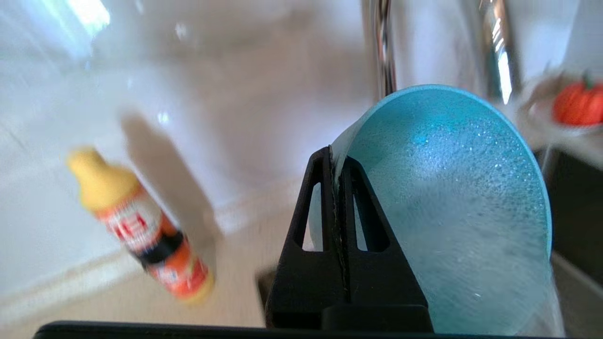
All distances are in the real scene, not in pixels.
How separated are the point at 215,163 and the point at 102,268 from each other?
234 mm

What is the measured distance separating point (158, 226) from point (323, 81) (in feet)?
0.92

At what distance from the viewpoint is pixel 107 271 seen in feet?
1.48

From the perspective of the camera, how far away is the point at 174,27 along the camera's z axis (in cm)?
33.4

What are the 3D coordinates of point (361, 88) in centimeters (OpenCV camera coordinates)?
(8.8, -12.7, 45.6)

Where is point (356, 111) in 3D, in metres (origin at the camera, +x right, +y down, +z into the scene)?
(0.084, -0.096, 0.474)

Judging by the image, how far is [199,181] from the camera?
44.1 cm

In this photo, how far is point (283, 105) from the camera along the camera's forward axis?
42.7 cm

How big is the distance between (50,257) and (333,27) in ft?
1.64

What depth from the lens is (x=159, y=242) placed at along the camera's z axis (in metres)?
0.33

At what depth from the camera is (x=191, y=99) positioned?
0.38 metres

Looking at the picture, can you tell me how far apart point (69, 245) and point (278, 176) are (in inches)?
12.21

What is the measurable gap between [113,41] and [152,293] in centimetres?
32.8

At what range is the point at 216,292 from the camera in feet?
1.33

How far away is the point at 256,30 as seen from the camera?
36.5 cm

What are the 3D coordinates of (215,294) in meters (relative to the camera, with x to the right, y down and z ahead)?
(-0.115, 0.162, 0.405)

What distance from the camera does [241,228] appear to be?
0.48 meters

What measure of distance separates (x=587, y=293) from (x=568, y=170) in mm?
195
